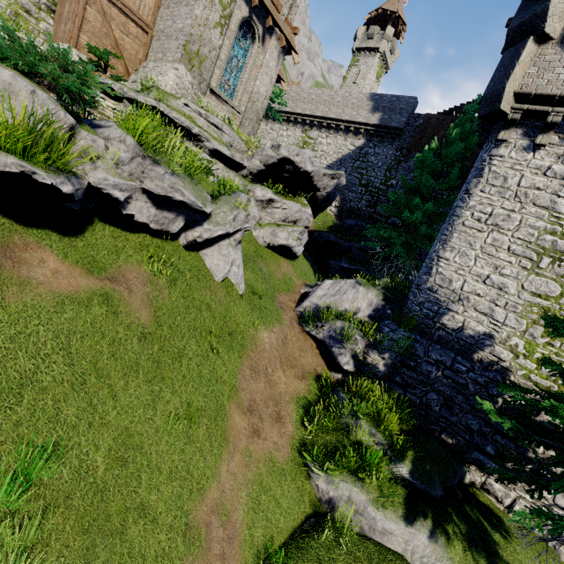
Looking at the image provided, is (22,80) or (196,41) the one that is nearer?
(22,80)

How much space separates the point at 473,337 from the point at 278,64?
1825cm

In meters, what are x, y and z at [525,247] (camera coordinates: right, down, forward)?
(7.52, -1.07, 8.70)

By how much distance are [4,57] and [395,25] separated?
225 feet

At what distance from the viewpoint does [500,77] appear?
29.5 ft

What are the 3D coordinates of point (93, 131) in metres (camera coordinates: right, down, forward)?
(-3.64, -2.91, 5.46)

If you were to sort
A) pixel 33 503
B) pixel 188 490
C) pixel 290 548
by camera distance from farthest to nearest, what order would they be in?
pixel 290 548 > pixel 188 490 > pixel 33 503

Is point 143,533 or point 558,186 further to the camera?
point 558,186

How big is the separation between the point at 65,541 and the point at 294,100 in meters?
33.6

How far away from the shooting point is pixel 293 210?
15078 mm

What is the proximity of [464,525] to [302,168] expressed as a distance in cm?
1523

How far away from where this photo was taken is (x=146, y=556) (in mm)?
4297

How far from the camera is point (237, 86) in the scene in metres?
16.2

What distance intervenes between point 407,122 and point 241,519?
27621 millimetres

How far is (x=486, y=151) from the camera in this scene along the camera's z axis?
9500mm

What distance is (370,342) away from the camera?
1013 cm

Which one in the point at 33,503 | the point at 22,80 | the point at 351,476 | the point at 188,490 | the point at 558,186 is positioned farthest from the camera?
the point at 558,186

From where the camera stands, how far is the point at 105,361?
202 inches

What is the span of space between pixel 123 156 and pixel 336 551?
9246mm

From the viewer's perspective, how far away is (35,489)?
375cm

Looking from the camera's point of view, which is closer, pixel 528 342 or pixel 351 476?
pixel 351 476

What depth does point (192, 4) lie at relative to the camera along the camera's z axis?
1287 centimetres

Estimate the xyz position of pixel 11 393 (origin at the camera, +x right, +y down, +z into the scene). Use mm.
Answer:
(-3816, 1575, 3984)
